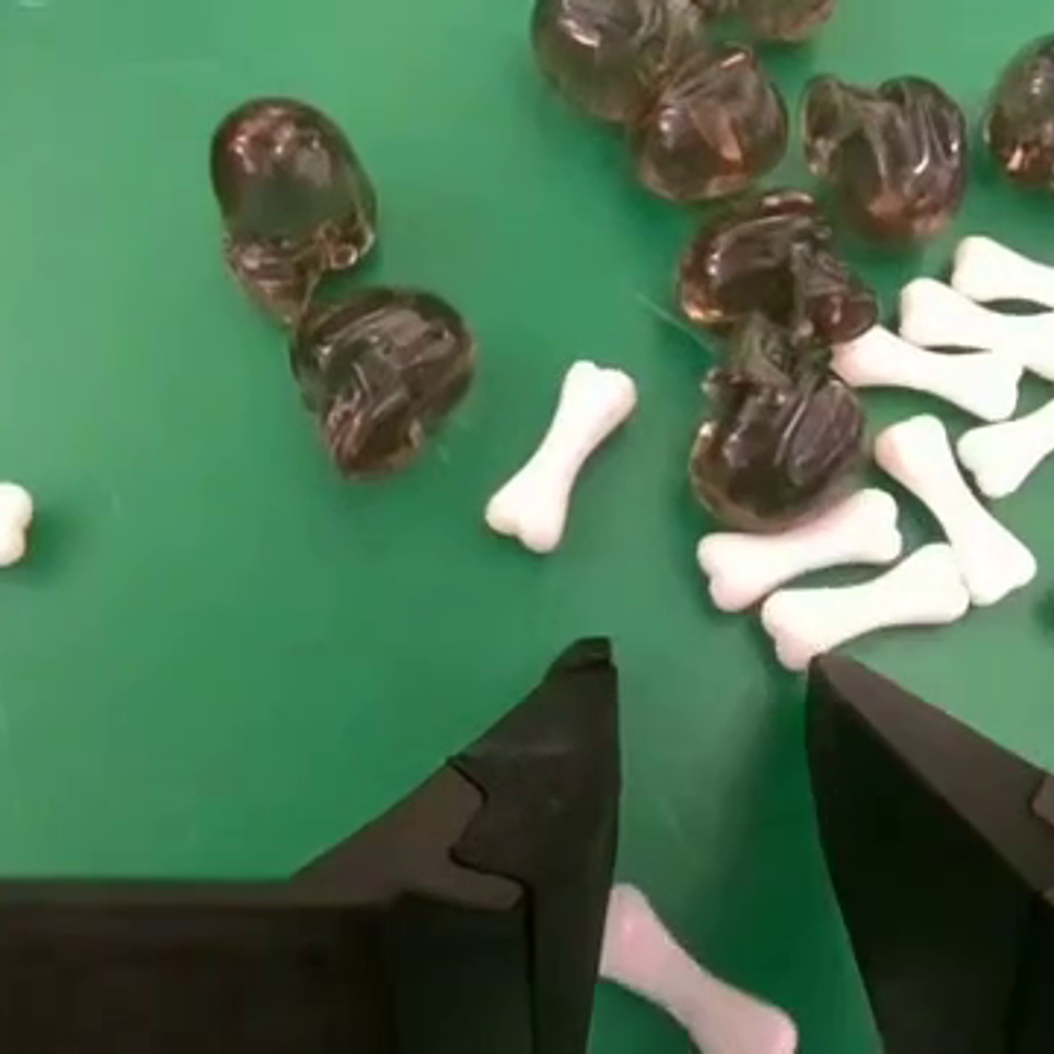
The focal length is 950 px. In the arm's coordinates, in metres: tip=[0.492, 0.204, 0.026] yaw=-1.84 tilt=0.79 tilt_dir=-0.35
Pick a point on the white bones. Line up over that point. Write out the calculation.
White bones: at (859, 540)
Where the gripper would land: (705, 707)
Gap right in the image: about 0.018 m
Gap up in the image: about 0.020 m
Image right, in the arm's axes = (cos(yaw), sin(yaw)) = (cos(-1.84), sin(-1.84)) = (-0.266, -0.964)
Image up, in the arm's axes = (-sin(yaw), cos(yaw)) = (0.964, -0.266)
Move = gap right * image right + gap up * image up = 0.018 * (-0.266, -0.964) + 0.020 * (0.964, -0.266) = (0.014, -0.023) m
New position = tip + move = (0.492, 0.204) + (0.014, -0.023) = (0.506, 0.181) m
Length of the move = sqrt(0.014^2 + (-0.023)^2) = 0.027 m
Lined up already (within 0.02 m)? 0.027 >= 0.02, so no
